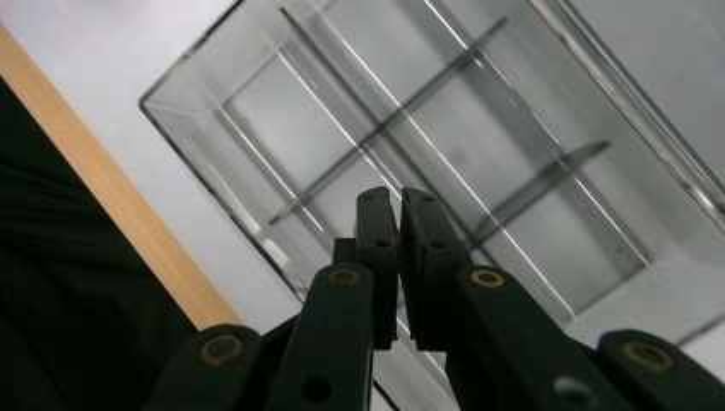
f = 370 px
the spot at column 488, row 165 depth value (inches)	6.4
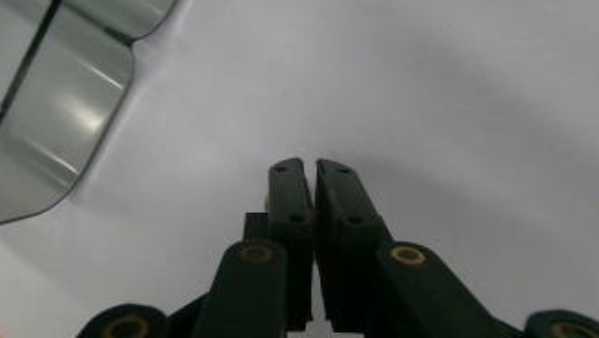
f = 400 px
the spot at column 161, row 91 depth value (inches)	4.9
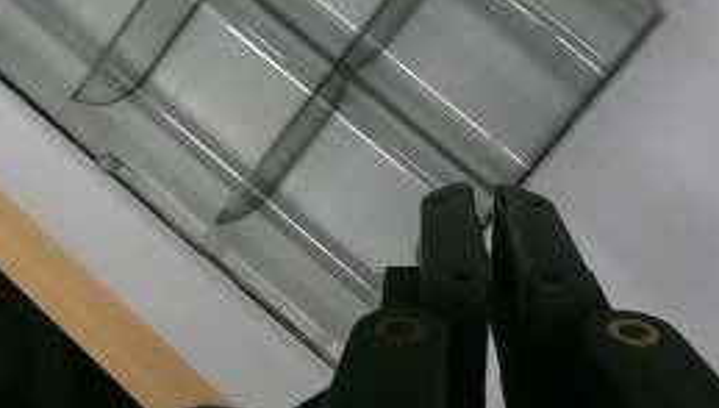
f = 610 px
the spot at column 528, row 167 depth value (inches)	7.3
